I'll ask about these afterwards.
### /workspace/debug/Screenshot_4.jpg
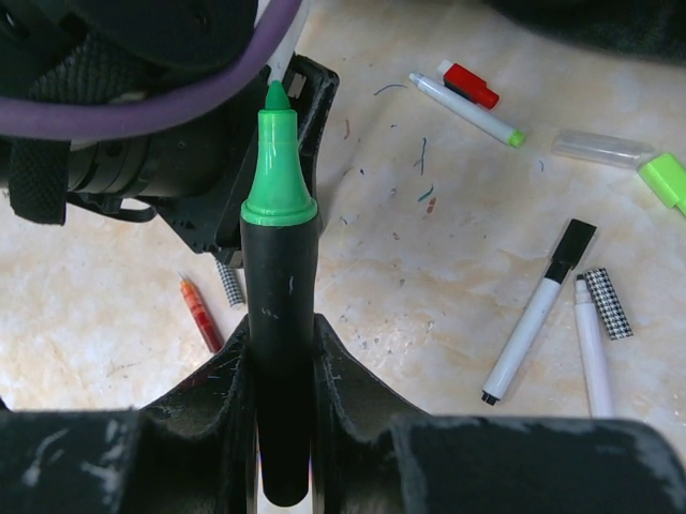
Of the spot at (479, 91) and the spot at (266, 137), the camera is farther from the spot at (479, 91).
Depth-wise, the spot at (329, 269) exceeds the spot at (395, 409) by 8.5 inches.
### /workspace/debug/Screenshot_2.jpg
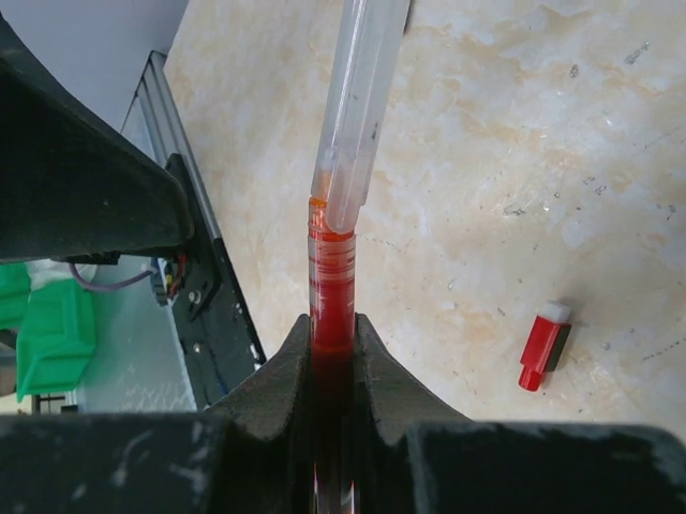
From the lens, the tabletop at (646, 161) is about 7.3 inches away.
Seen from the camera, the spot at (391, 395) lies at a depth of 3.3 inches.
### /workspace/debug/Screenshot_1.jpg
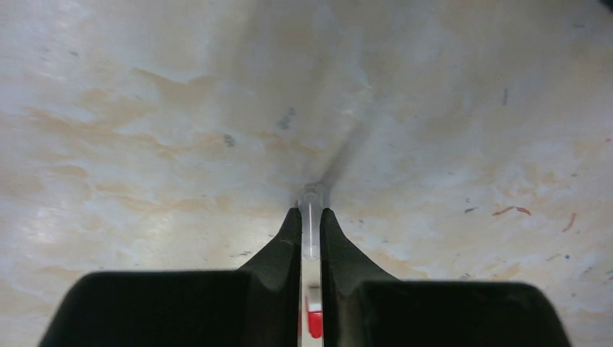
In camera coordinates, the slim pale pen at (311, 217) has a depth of 5.9 inches.
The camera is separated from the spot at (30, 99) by 4.5 inches.
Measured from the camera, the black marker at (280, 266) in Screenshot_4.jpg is 3.6 inches away.
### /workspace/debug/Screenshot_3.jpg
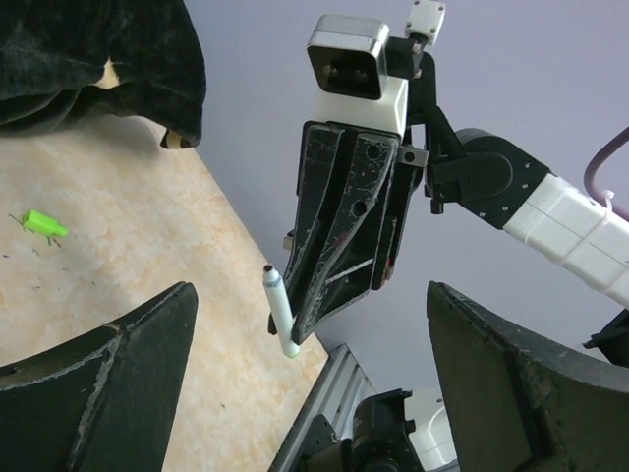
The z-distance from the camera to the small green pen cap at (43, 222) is 14.5 inches.
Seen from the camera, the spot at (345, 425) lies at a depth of 24.9 inches.
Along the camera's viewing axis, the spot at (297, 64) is 28.5 inches out.
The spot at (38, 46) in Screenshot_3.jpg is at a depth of 11.9 inches.
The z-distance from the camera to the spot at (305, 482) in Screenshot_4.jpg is 4.7 inches.
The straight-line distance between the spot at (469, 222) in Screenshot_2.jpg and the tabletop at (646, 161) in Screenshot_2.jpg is 3.3 inches.
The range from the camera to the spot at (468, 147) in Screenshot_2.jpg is 9.8 inches.
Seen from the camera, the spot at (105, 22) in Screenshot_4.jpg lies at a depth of 3.1 inches.
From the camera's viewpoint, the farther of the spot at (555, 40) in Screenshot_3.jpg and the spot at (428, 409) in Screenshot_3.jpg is the spot at (555, 40) in Screenshot_3.jpg.
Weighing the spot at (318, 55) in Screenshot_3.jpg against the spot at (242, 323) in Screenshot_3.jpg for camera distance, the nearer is the spot at (318, 55) in Screenshot_3.jpg.
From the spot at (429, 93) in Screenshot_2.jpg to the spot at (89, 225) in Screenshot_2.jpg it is 8.7 inches.
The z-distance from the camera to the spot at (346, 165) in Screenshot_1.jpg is 5.5 inches.
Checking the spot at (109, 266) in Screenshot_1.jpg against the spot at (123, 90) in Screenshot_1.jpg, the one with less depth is the spot at (123, 90) in Screenshot_1.jpg.
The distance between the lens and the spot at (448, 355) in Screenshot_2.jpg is 9.8 inches.
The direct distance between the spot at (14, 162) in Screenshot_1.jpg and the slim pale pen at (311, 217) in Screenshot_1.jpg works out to 5.0 inches.
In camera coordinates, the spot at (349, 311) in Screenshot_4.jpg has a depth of 11.2 inches.
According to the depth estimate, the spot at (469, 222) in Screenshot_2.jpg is 9.7 inches from the camera.
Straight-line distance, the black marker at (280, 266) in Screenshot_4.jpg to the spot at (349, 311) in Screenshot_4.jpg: 7.7 inches.
